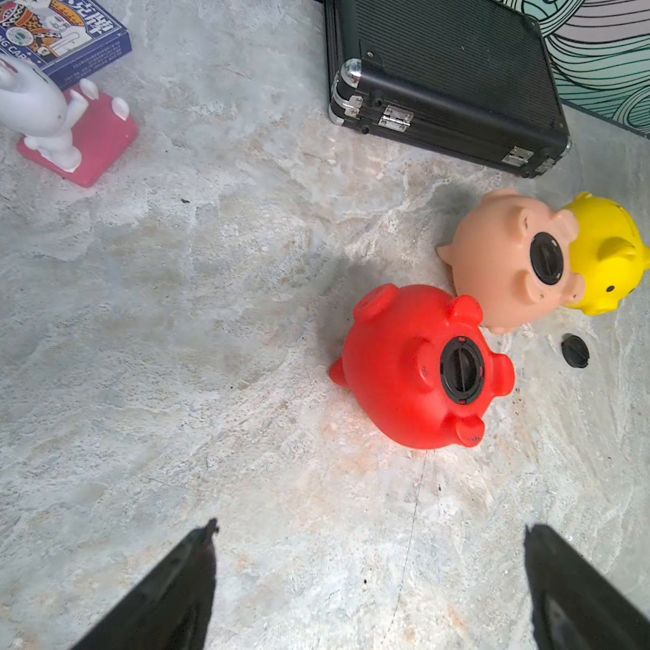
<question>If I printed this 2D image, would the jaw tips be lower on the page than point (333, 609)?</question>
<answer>no</answer>
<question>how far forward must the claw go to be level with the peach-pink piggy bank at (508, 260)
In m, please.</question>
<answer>0.235</answer>
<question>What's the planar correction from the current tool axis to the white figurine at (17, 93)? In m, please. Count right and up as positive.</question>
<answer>(-0.198, 0.108)</answer>
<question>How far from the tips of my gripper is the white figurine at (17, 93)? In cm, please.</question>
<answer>28.7</answer>
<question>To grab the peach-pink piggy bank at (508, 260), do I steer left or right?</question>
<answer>right</answer>
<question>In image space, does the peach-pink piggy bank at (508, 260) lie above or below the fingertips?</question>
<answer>above</answer>
